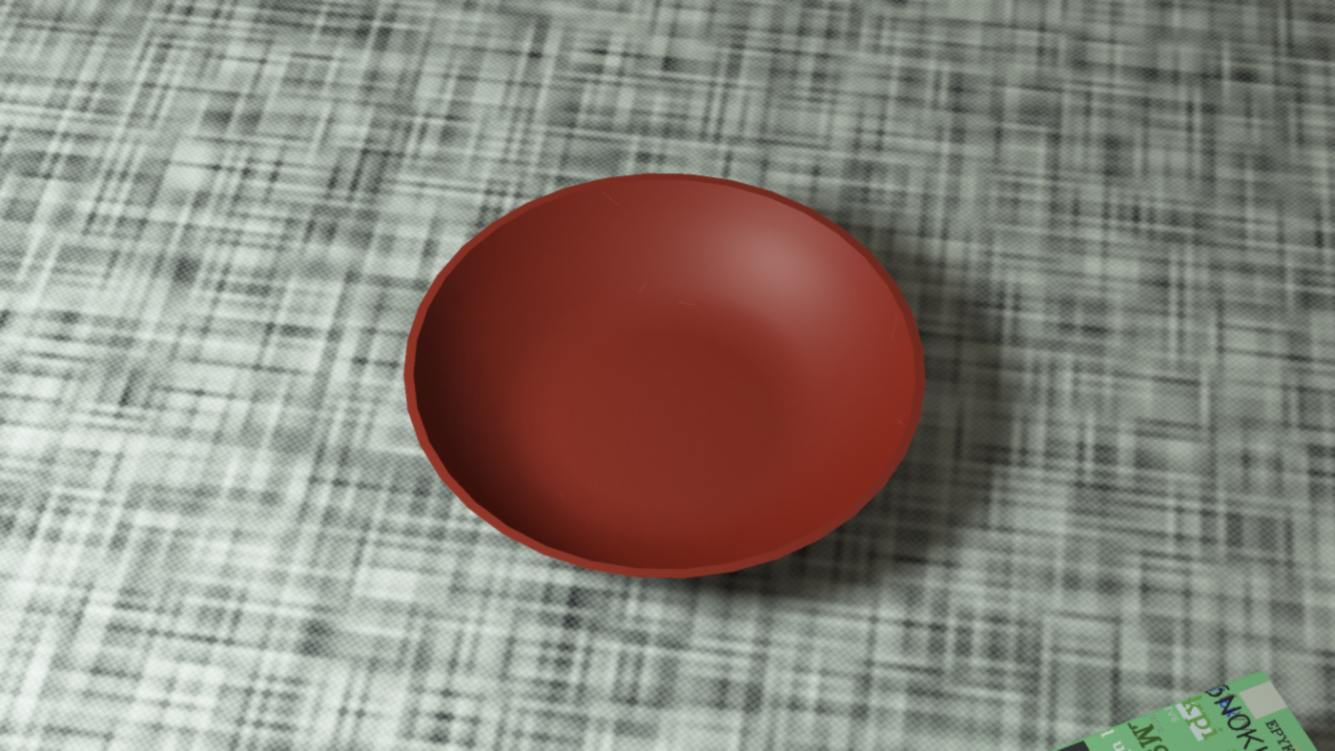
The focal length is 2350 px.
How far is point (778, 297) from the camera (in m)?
0.76
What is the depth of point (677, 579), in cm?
70.5
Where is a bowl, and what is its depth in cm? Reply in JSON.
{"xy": [664, 375], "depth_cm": 74.9}
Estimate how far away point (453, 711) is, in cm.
67.6
